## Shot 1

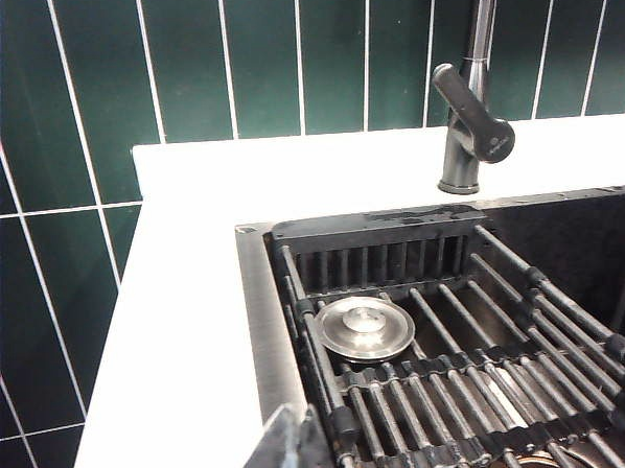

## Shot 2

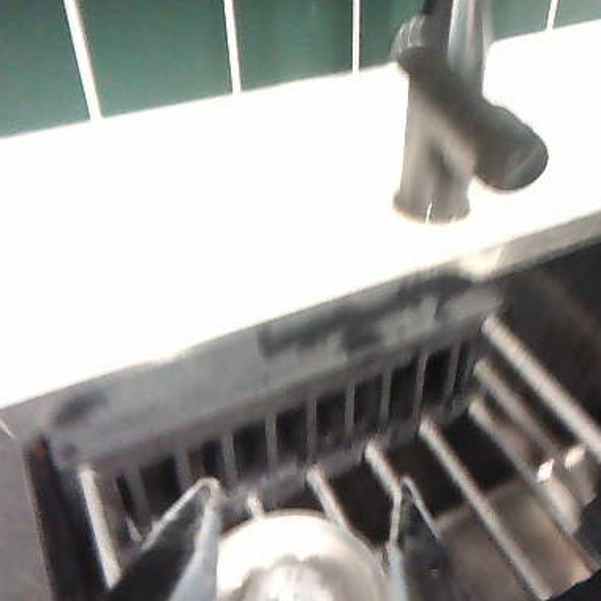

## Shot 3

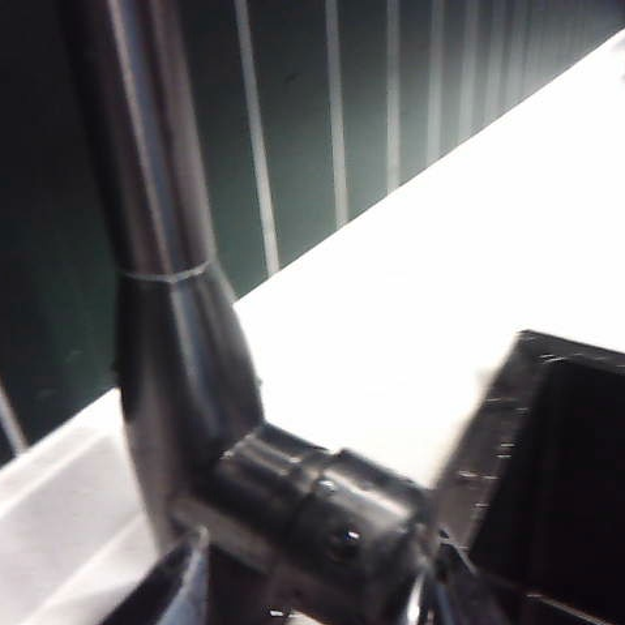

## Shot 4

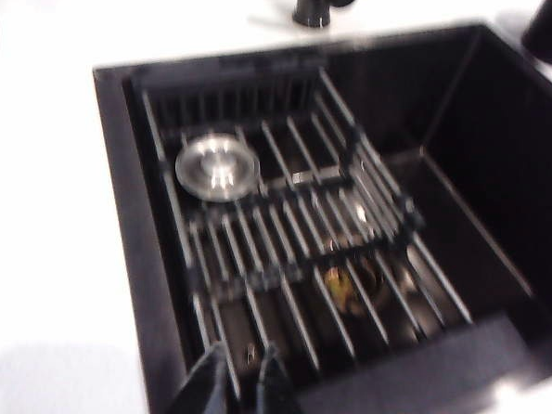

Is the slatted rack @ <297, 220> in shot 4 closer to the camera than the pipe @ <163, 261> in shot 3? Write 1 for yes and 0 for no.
0
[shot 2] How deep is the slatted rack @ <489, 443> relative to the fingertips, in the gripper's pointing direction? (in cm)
21.2
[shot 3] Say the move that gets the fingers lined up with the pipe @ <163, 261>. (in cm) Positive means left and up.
4.2, 2.2
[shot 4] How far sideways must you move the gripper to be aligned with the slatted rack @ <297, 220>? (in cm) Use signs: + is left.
-1.8
